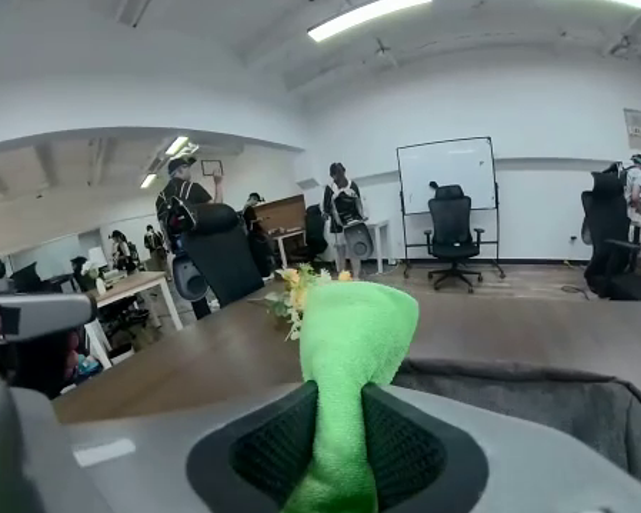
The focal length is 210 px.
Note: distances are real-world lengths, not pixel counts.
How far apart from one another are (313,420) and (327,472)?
0.092 ft

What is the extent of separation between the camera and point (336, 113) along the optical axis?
3.131m

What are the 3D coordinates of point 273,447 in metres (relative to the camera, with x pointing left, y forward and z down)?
(0.020, 0.064, 0.073)

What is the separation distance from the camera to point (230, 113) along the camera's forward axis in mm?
2307

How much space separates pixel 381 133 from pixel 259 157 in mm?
2515

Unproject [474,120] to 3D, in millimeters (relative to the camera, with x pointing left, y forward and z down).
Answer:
(-1910, 2141, -1796)

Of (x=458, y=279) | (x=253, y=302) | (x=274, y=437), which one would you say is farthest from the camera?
(x=458, y=279)

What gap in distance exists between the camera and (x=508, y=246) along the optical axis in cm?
226.1

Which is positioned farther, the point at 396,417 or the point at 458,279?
the point at 458,279

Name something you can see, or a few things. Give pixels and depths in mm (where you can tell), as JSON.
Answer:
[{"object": "cloth", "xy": [344, 392], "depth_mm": 88}, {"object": "backpack", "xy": [556, 413]}]

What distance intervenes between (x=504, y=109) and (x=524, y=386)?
337.4 centimetres

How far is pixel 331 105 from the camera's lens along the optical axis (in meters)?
3.120

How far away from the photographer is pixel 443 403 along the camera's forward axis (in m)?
0.067

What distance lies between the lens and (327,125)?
10.665ft

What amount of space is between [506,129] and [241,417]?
3412 mm

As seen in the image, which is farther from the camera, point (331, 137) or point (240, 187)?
point (240, 187)

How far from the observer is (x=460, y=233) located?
2.203m

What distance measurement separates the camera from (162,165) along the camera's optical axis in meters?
4.031
